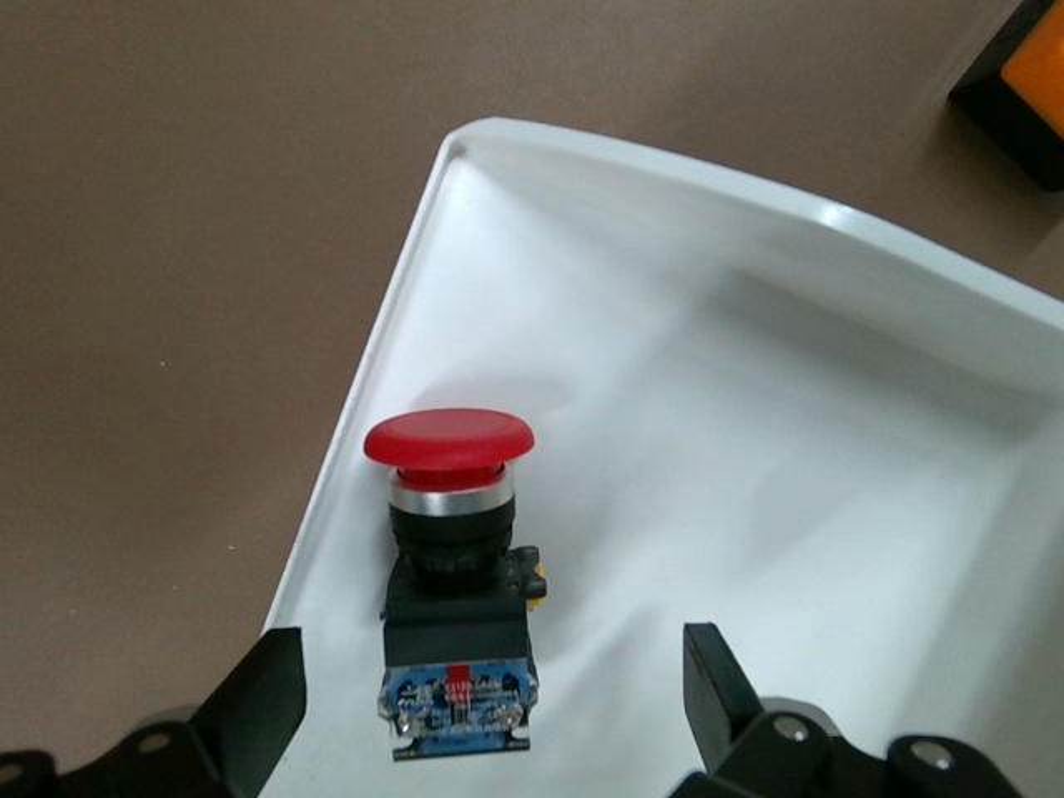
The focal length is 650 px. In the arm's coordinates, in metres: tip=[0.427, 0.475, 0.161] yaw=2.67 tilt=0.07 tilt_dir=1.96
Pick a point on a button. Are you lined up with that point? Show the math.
Button: pixel (451, 551)
Where the gripper would land: (493, 635)
Gap right in the image ≈ -0.009 m
Gap up in the image ≈ 0.028 m
Image right, in the arm's axes = (cos(yaw), sin(yaw)) = (cos(2.67), sin(2.67)) = (-0.891, 0.454)
Image up, in the arm's axes = (-sin(yaw), cos(yaw)) = (-0.454, -0.891)
Move = gap right · image right + gap up · image up = -0.009 · (-0.891, 0.454) + 0.028 · (-0.454, -0.891) = (-0.005, -0.029) m
New position = tip + move = (0.427, 0.475) + (-0.005, -0.029) = (0.422, 0.446) m
Length of the move = √((-0.005)² + (-0.029)²) = 0.029 m
Lined up (within 0.02 m)? 0.029 ≥ 0.02, so no
